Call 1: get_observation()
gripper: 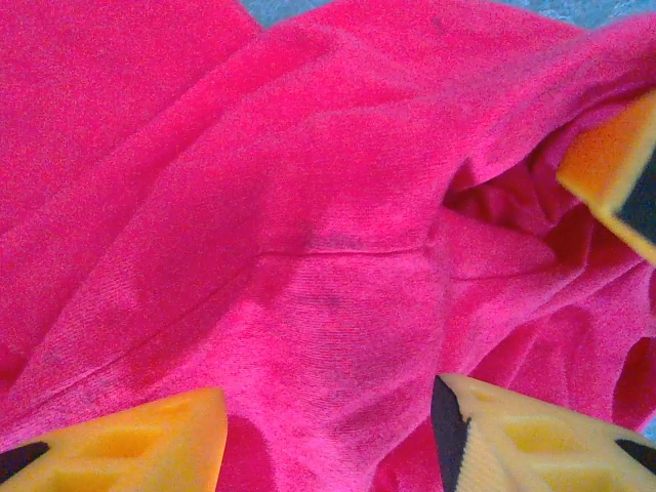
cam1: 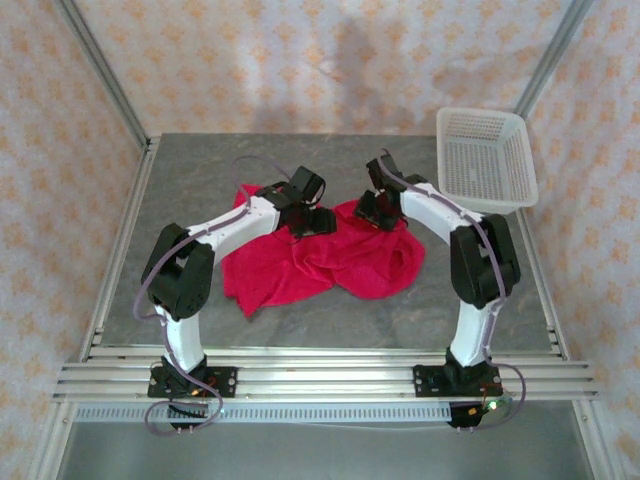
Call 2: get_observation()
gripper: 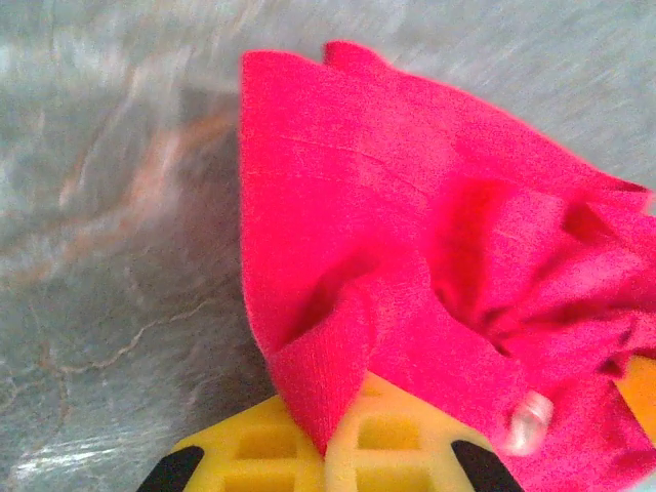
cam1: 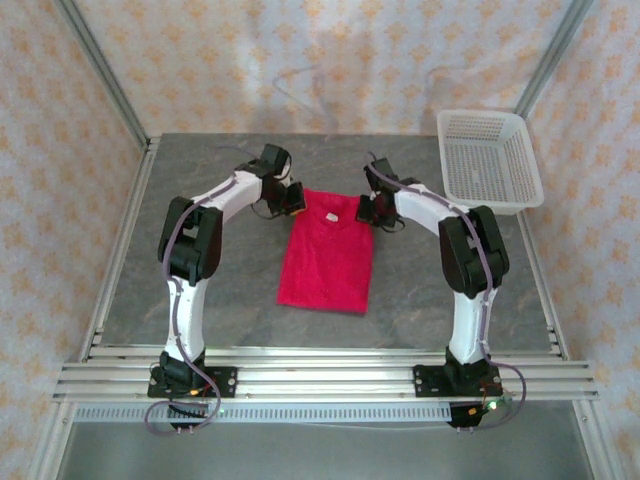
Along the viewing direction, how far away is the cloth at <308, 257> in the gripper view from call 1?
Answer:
120 mm.
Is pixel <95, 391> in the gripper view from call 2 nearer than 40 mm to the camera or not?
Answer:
No.
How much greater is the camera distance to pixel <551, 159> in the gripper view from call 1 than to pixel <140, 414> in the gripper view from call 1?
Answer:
73 mm.
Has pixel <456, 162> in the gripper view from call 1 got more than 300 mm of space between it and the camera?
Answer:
No.
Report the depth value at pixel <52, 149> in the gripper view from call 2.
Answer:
86 mm.
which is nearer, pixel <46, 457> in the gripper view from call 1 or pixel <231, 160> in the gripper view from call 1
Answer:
Pixel <46, 457> in the gripper view from call 1.
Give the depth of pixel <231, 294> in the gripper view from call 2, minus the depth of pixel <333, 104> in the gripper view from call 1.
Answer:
-21 mm.
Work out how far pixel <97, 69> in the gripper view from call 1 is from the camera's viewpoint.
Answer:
133 mm.
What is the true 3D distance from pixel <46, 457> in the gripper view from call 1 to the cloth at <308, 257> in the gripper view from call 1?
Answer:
76 mm.
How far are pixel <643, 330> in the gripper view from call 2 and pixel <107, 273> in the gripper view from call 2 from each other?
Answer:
213 mm.
